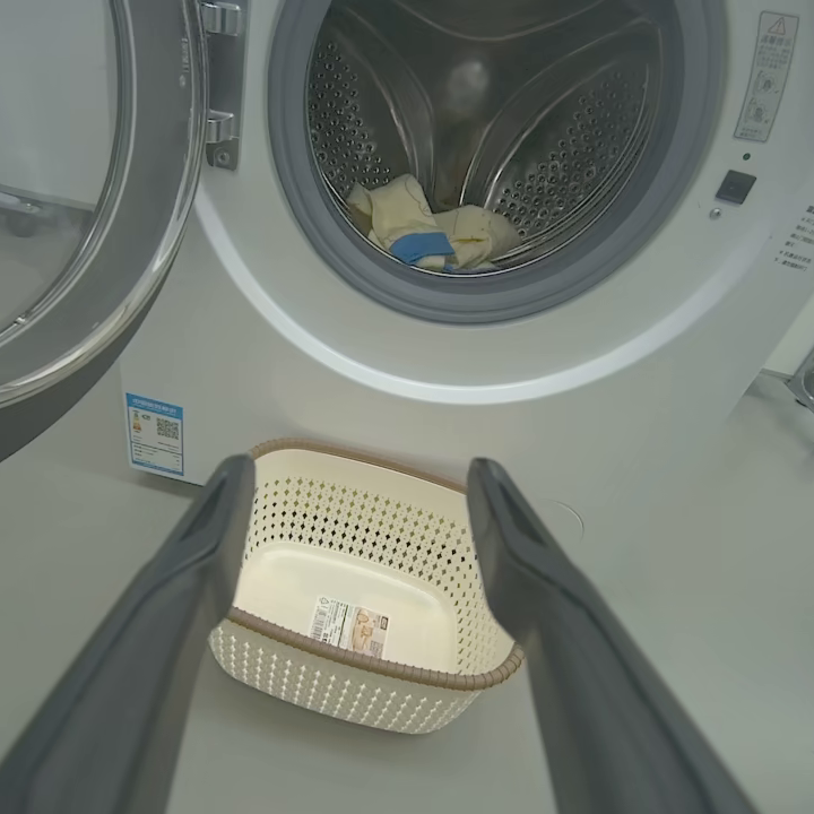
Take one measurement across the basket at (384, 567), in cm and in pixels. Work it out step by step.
True size ≈ 23.9 cm
Edges: (349, 720), (408, 469)
Size in pixels = √((408 − 349)² + (720 − 469)²) = 258 px
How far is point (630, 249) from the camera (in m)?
0.44
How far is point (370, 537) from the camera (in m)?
0.63
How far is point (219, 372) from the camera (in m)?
0.56
